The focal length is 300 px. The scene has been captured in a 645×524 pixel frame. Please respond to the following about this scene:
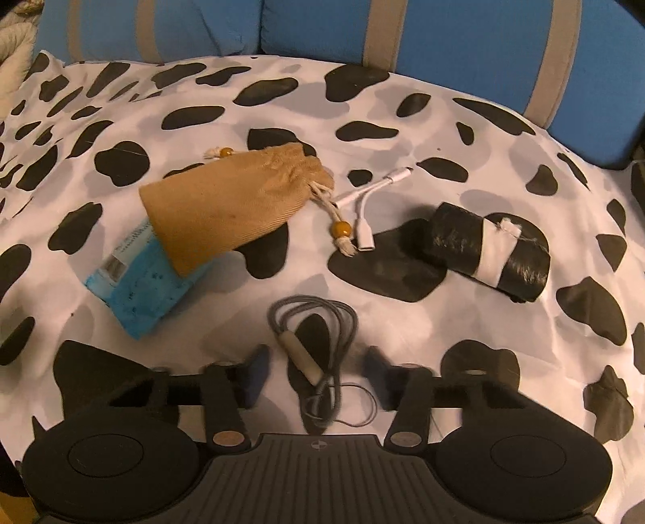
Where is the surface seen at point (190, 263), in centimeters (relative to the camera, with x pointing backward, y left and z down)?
(-16.1, 7.3, -1.0)

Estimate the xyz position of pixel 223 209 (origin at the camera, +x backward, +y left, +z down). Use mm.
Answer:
(-181, 60, -45)

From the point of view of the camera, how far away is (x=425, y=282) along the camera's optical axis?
18.4cm

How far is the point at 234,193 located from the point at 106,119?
263 mm

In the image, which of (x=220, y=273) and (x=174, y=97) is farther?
(x=174, y=97)

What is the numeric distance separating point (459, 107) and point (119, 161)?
366 millimetres

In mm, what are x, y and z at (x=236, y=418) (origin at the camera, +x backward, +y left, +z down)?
(-63, 19, 32)

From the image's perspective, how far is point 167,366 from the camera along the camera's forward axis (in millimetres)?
155

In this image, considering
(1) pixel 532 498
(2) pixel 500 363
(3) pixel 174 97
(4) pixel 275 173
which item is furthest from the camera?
(3) pixel 174 97

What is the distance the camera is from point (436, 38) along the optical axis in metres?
0.253

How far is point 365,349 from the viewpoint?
0.161m

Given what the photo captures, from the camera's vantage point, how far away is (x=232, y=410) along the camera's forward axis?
0.219ft

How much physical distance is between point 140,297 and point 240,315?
65 mm

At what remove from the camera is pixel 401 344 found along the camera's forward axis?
16.3cm

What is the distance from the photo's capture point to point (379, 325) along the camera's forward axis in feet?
0.553

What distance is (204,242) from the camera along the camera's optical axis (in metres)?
0.168

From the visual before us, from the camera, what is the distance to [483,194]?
8.94 inches

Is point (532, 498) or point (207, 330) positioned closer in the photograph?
point (532, 498)

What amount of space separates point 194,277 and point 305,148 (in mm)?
150

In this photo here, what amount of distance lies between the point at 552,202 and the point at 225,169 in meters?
0.282

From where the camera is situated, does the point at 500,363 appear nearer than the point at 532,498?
No

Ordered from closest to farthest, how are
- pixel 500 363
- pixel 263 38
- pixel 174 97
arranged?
1. pixel 500 363
2. pixel 174 97
3. pixel 263 38

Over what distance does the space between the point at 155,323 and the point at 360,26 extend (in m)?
0.389
